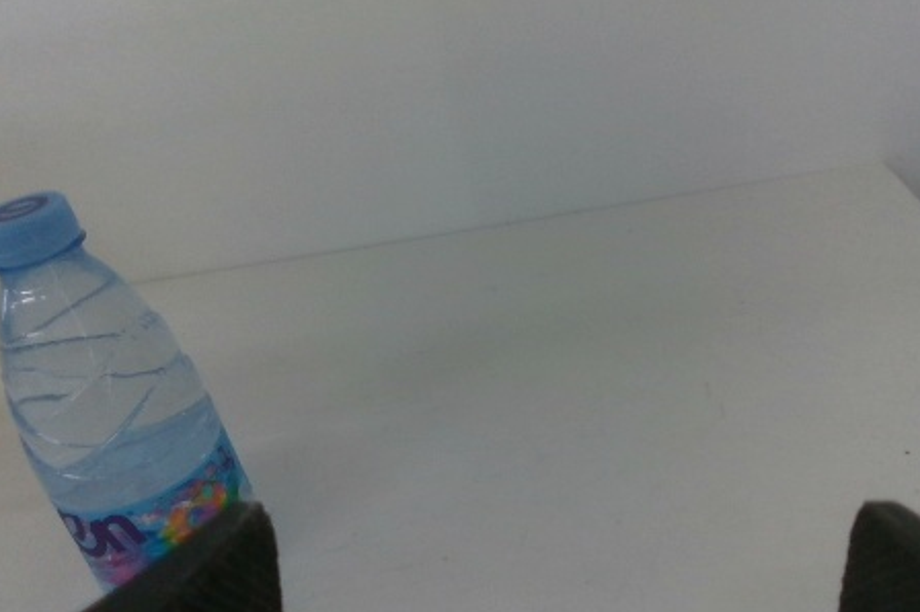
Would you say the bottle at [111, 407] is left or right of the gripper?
Left
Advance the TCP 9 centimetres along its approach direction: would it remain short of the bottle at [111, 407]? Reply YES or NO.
YES
